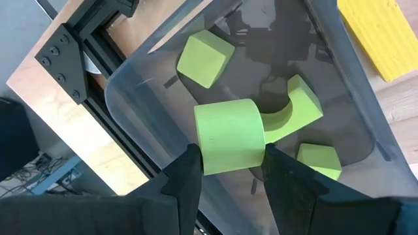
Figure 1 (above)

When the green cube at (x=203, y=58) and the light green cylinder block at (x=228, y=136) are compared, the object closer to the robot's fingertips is the light green cylinder block.
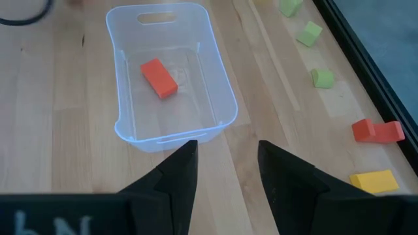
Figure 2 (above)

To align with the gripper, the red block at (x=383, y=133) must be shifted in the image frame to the left.
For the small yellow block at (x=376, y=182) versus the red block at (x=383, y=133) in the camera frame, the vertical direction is down.
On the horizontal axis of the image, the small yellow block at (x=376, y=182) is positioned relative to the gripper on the right.
